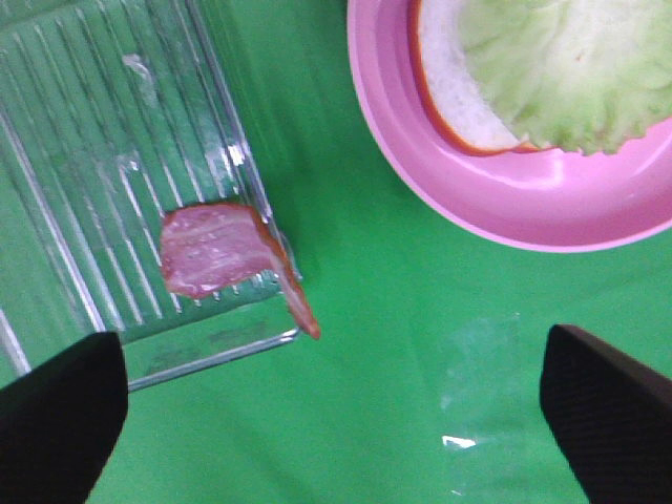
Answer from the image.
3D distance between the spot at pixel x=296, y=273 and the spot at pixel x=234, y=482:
13.8 centimeters.
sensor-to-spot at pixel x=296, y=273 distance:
28.1 centimeters.
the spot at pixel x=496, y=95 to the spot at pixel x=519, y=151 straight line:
3.3 centimeters.
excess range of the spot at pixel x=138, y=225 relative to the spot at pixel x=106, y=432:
16.5 centimeters.
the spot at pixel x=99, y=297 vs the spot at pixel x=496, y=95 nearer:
The spot at pixel x=496, y=95.
